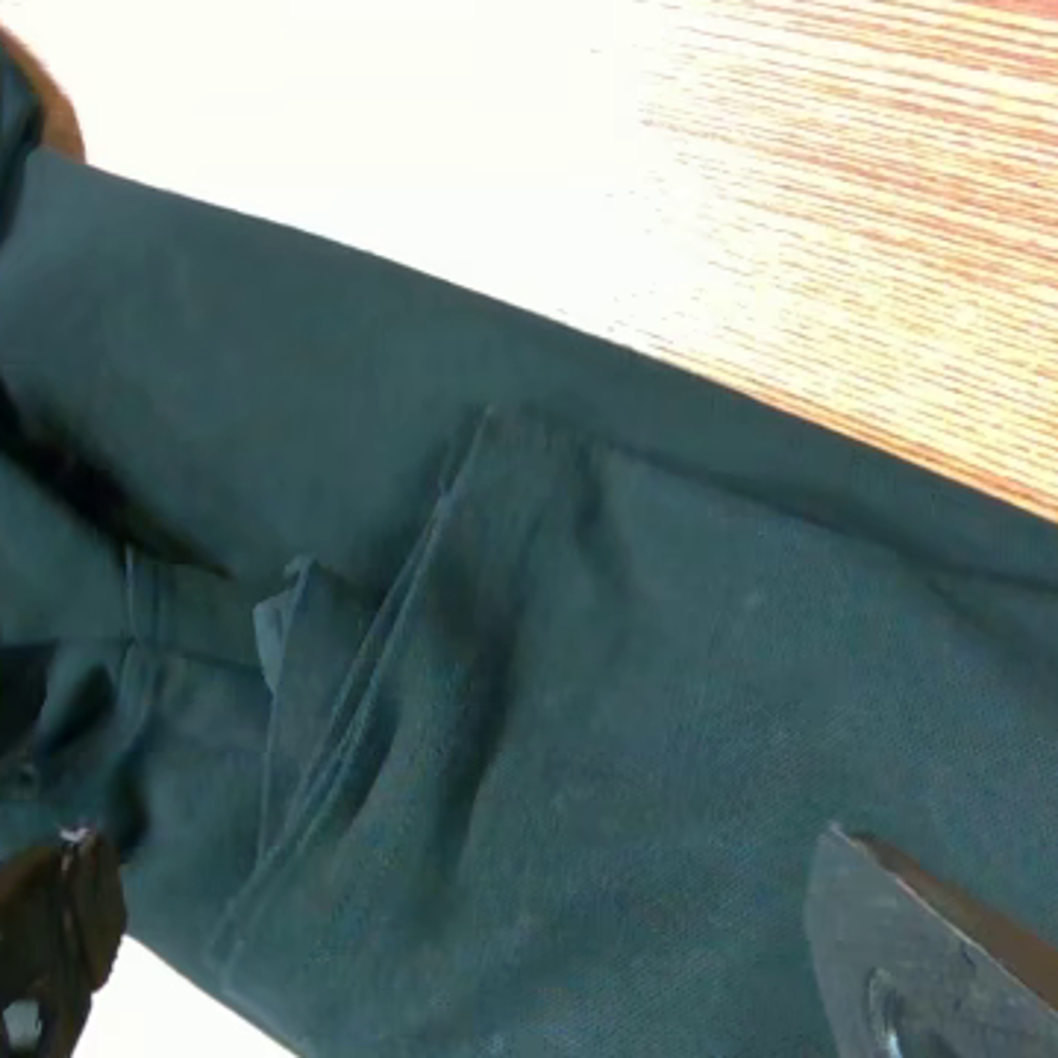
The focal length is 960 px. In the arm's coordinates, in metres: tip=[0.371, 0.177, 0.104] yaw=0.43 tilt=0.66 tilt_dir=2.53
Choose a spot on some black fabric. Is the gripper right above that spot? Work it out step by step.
Black fabric: pixel (174, 539)
Where the gripper would land: (661, 757)
Error right in the picture ≈ -0.128 m
Error up in the picture ≈ 0.050 m
Picture right, in the arm's axes = (cos(yaw), sin(yaw)) = (cos(0.43), sin(0.43)) = (0.909, 0.417)
Picture up, in the arm's axes = (-sin(yaw), cos(yaw)) = (-0.417, 0.909)
Move = error right × picture right + error up × picture up = -0.128 × (0.909, 0.417) + 0.050 × (-0.417, 0.909) = (-0.137, -0.008) m
New position = tip + move = (0.371, 0.177) + (-0.137, -0.008) = (0.234, 0.169) m
Distance to move = √((-0.137)² + (-0.008)²) = 0.137 m
Lined up (within 0.02 m)? 0.137 ≥ 0.02, so no
